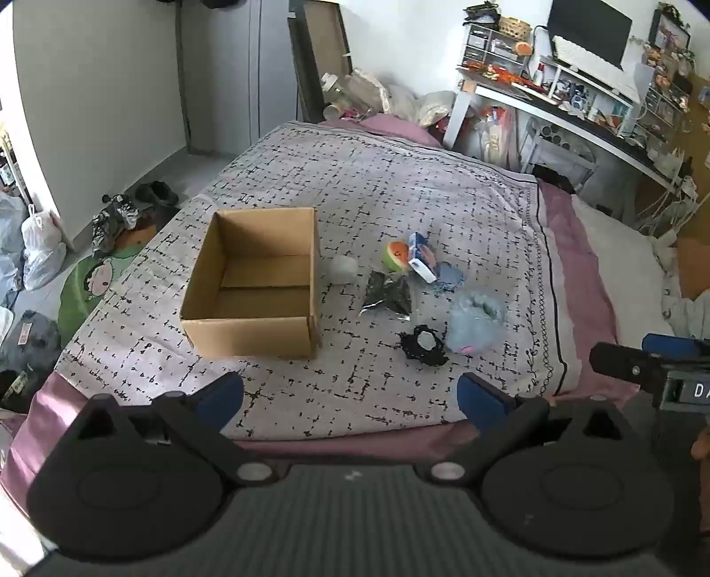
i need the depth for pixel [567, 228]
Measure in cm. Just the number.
65.5
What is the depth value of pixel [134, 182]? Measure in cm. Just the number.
133.1
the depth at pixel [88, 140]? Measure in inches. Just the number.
37.2
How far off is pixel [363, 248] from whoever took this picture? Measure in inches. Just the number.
21.4
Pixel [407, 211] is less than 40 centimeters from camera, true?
no
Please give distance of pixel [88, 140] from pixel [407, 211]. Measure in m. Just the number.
1.358
